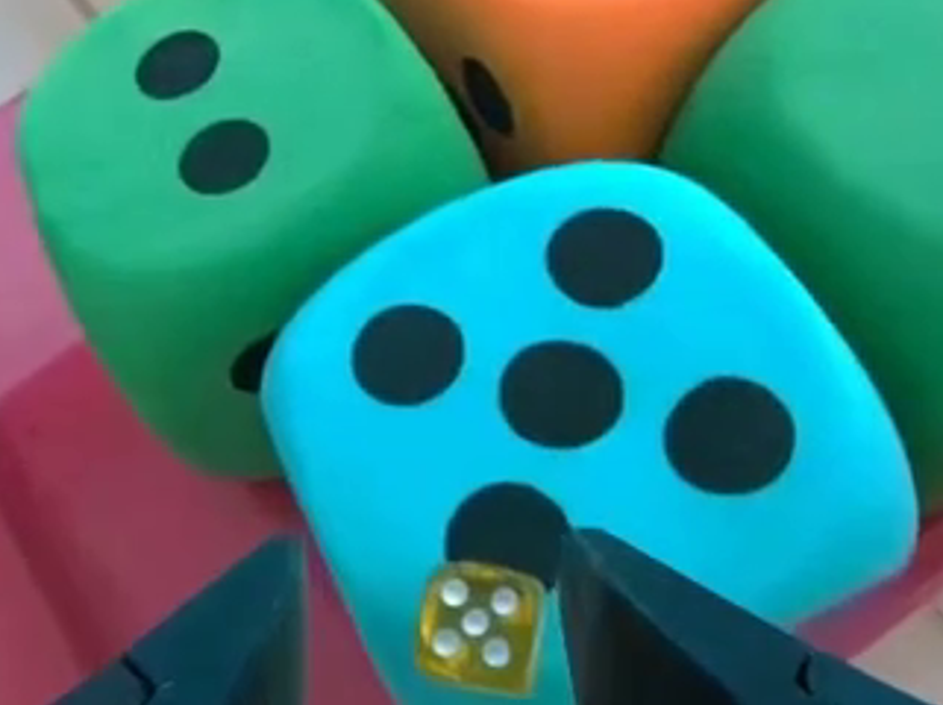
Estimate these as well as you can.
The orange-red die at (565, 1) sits 0.11 m from the gripper's fingertips.
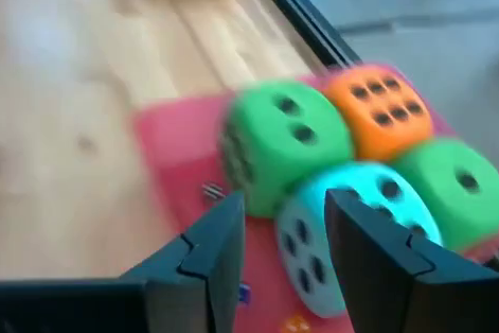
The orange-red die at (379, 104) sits 0.19 m from the gripper's fingertips.
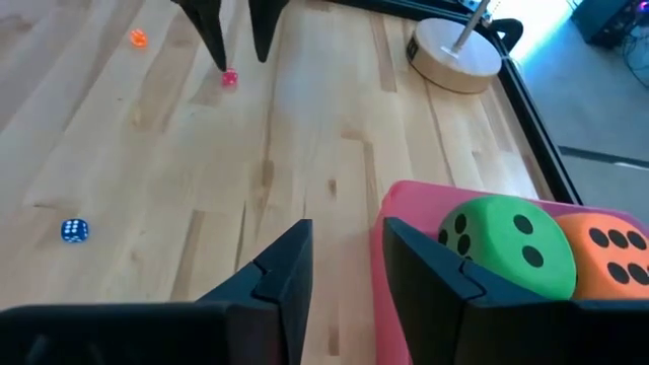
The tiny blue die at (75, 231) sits 0.24 m from the gripper's fingertips.
